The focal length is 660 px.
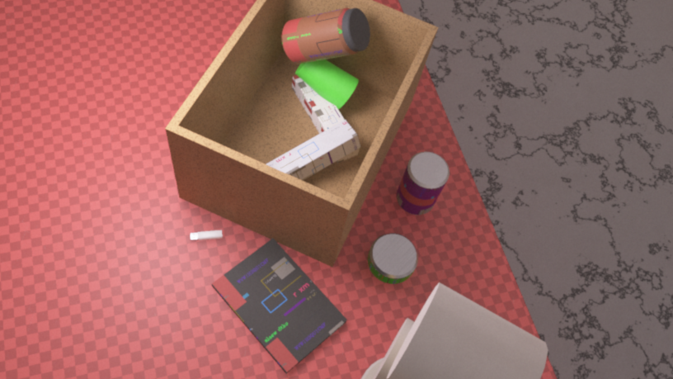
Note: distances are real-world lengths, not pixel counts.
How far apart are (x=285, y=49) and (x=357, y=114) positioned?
0.21 metres

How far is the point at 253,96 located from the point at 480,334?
84.2cm

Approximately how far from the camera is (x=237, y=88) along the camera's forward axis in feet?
3.87

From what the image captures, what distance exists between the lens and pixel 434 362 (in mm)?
558

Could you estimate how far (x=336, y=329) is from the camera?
107.9 centimetres

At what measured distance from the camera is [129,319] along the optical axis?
1.06m

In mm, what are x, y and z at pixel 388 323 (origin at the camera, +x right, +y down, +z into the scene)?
(87, 225, 1105)

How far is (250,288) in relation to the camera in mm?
1096

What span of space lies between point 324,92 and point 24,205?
1.855ft

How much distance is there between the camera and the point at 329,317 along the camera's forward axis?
1.09 meters

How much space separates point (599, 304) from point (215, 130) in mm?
1308

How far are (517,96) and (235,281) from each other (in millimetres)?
1474

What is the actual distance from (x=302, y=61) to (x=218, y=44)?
0.813ft

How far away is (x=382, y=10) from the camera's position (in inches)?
45.16

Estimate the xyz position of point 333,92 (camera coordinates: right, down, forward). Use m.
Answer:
(-0.006, -0.182, 1.242)

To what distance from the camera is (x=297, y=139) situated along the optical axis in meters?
1.26

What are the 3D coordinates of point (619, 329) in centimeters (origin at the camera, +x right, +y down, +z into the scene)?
(81.5, 40.1, 187.8)

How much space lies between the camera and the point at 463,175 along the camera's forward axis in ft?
4.15
